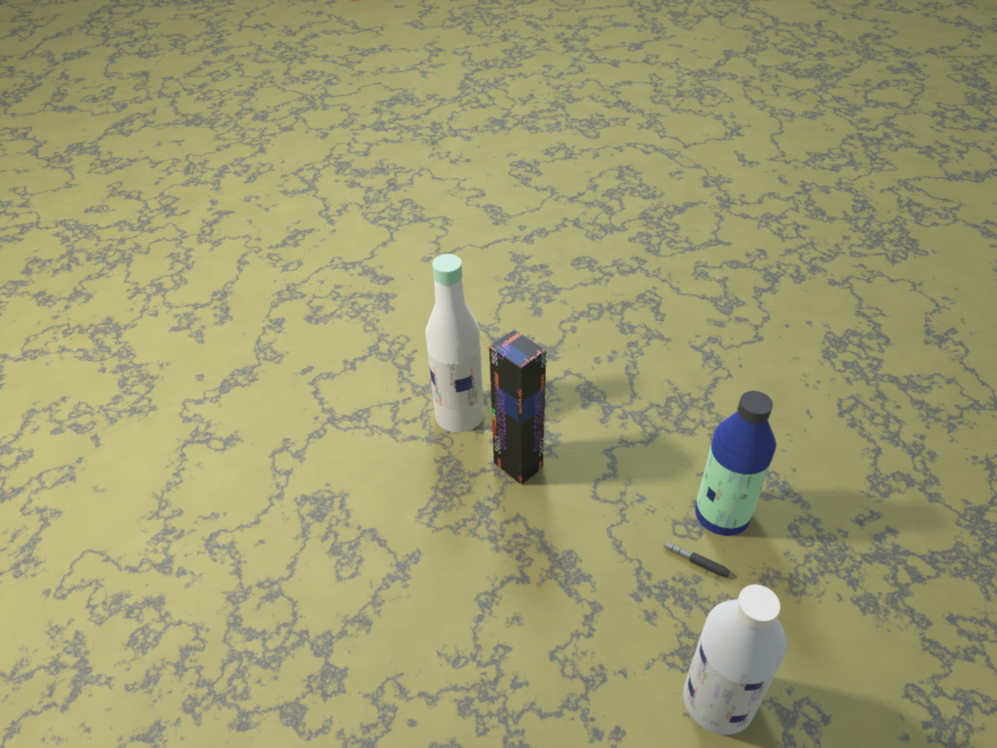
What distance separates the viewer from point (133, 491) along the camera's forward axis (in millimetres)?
896

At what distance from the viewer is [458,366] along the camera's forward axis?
2.857ft

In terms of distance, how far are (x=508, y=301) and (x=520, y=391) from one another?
1.188 ft

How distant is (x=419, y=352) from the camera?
1.051 m

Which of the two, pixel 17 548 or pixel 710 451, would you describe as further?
pixel 17 548

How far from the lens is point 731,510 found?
2.641ft

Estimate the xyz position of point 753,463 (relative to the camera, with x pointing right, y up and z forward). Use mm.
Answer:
(244, -85, 750)

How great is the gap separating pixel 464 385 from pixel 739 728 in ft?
1.446

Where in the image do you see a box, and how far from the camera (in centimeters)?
(518, 405), 80.1 centimeters

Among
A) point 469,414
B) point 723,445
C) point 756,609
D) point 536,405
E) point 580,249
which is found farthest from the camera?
point 580,249

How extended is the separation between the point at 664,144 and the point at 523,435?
0.821 m

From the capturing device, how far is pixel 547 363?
1.031 meters

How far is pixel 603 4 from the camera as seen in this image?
193.0 cm

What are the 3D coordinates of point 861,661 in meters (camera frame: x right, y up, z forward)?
(0.341, -0.270, 0.736)

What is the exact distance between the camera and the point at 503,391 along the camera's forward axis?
31.83 inches

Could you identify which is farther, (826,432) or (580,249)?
(580,249)

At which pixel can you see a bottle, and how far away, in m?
(454, 351), 0.855 m

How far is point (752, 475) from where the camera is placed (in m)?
0.764

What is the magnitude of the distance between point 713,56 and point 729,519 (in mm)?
1239
